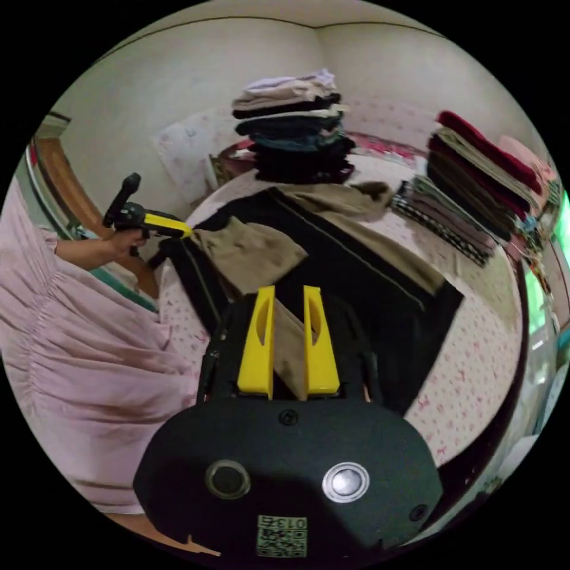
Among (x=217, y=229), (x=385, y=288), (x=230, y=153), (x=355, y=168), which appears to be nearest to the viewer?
(x=385, y=288)

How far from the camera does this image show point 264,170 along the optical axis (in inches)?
26.48

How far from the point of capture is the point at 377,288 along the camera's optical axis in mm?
337

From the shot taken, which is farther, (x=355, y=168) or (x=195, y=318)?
(x=355, y=168)

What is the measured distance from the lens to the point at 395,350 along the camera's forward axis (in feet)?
0.868

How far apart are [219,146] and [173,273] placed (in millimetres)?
2138

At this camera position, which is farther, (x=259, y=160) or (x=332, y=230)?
(x=259, y=160)

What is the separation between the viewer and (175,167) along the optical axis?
1372 millimetres

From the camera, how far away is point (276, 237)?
1.334 feet

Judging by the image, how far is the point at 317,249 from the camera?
16.42 inches

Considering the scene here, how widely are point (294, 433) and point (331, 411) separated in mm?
14

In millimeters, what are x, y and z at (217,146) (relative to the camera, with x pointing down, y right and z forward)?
(-1805, -880, 1555)

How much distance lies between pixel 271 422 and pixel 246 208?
645 mm

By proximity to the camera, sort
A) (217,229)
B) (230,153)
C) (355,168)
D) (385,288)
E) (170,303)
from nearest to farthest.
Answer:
1. (385,288)
2. (170,303)
3. (217,229)
4. (355,168)
5. (230,153)

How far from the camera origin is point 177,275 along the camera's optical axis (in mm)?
470

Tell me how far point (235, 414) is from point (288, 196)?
1.938ft

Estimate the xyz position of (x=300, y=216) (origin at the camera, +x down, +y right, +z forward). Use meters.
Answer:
(-0.228, 0.044, 0.496)

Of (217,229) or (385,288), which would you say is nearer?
(385,288)

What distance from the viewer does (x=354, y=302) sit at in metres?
0.330

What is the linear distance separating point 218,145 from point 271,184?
178.0 centimetres

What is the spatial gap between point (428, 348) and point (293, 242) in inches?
15.18

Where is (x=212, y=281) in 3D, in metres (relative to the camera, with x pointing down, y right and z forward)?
(-0.019, -0.189, 0.406)

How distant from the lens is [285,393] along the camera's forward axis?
25.3 centimetres
